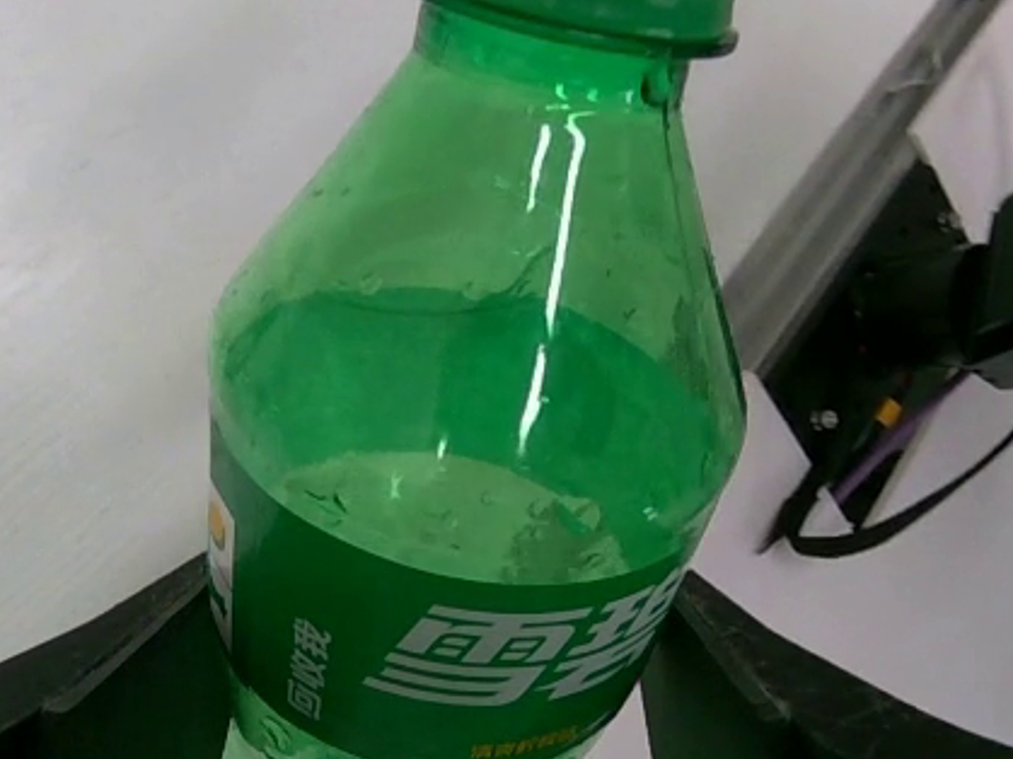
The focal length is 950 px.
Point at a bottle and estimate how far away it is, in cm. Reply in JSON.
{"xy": [477, 400], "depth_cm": 8.8}
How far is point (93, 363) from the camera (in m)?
0.308
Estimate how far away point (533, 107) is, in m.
0.084
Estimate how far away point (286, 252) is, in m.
0.096
